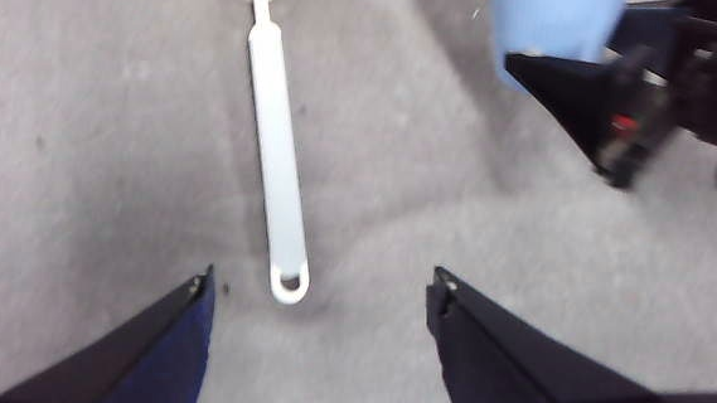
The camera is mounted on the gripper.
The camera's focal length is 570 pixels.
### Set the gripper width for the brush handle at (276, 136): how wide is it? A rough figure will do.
About 2 centimetres.

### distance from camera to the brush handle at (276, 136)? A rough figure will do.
About 31 centimetres.

